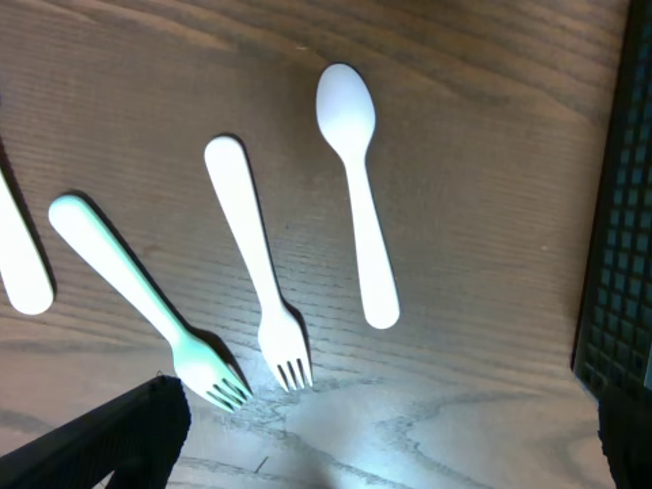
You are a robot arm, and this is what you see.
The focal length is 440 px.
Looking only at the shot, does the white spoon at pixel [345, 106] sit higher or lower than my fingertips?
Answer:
higher
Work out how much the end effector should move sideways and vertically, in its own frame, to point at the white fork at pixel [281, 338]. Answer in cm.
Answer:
6.4 centimetres to the left; 9.9 centimetres down
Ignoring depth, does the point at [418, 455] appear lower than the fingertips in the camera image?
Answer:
yes
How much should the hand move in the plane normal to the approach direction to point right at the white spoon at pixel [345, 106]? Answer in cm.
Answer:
2.4 centimetres to the left; 3.2 centimetres up
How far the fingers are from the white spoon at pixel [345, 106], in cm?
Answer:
20.0 centimetres
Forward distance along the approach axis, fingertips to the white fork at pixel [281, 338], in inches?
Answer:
5.8 inches
